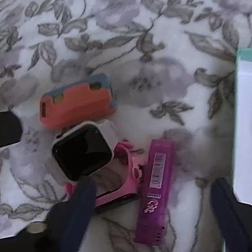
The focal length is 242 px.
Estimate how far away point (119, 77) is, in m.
0.233
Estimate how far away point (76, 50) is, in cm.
26.1
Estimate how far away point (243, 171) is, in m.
0.170
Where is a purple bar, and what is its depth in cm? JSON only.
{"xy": [155, 190], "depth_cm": 16.8}
